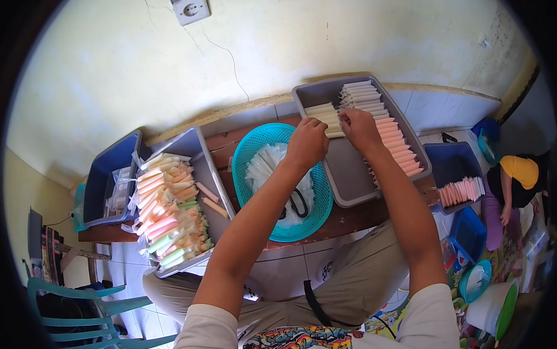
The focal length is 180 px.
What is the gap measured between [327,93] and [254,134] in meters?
0.284

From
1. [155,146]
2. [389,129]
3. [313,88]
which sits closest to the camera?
[389,129]

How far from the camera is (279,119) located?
0.668 metres

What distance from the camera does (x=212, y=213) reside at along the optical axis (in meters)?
0.522

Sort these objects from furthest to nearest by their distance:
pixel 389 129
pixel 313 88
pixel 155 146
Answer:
1. pixel 155 146
2. pixel 313 88
3. pixel 389 129

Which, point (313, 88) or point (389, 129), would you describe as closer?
point (389, 129)

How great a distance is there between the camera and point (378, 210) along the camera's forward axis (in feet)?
1.541

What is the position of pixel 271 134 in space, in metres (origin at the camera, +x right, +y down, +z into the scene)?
(-0.021, -0.116, 0.519)

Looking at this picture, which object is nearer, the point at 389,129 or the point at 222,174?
the point at 389,129

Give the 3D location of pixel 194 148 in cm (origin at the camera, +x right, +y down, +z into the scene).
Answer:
(-29.7, -9.3, 59.4)

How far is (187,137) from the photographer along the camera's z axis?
563 mm

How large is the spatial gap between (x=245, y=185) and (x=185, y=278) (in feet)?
1.037

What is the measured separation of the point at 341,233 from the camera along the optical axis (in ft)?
1.554

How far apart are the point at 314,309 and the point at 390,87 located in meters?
0.832

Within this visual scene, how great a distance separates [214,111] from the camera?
2.074 feet

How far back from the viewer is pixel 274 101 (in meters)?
0.610

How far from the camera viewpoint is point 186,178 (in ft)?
1.733

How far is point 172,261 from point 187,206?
18.0 cm

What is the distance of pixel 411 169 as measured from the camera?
0.408 metres

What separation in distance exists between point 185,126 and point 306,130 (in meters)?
0.501

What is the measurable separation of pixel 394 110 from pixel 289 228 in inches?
18.60

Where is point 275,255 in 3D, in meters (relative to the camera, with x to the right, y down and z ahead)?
(-0.015, 0.361, 0.769)

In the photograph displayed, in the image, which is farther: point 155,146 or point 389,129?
point 155,146
